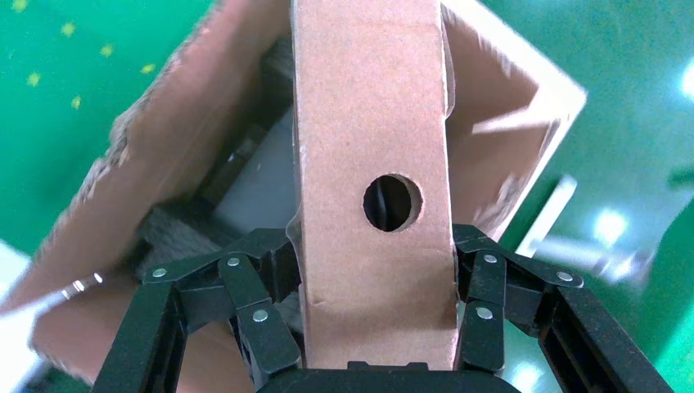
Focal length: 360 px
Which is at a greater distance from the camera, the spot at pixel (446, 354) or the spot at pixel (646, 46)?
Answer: spot at pixel (646, 46)
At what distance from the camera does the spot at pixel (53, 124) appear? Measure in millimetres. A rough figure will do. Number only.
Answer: 461
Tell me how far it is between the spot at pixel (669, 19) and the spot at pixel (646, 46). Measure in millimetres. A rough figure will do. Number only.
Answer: 57
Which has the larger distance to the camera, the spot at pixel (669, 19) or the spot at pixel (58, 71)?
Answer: spot at pixel (669, 19)
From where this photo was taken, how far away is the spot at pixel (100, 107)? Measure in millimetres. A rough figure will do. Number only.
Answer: 467
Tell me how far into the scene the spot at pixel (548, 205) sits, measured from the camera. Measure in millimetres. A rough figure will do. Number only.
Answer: 587
